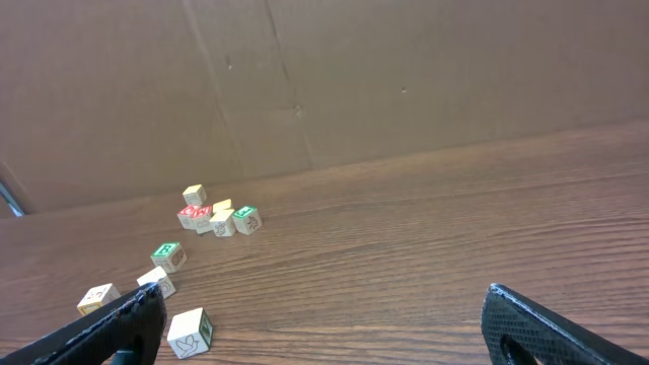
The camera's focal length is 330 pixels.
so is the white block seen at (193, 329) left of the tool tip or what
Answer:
Yes.
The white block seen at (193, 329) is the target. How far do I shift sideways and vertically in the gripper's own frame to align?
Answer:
Left by 0.122 m / down by 0.184 m.
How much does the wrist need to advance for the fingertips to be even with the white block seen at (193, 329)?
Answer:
0.150 m.
